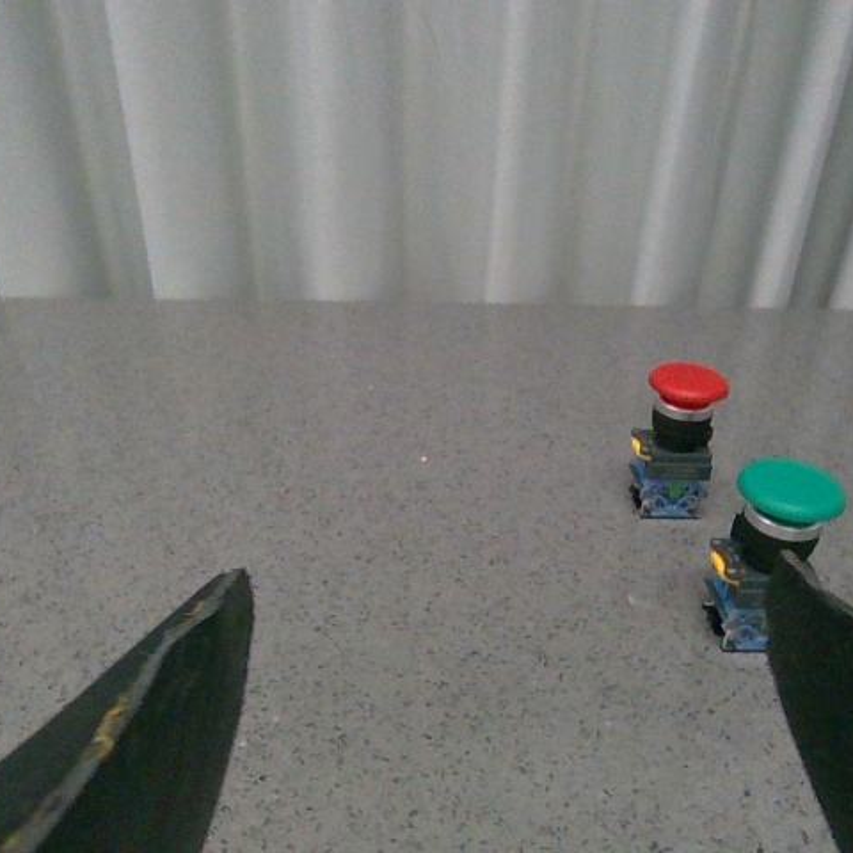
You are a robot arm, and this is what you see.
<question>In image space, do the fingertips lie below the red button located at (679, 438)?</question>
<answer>yes</answer>
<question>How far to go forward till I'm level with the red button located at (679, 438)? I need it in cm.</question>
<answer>22.7 cm</answer>
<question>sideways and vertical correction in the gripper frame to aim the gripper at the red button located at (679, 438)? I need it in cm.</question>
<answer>11.5 cm to the right; 10.7 cm down</answer>
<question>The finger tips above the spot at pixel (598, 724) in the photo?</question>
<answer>yes</answer>
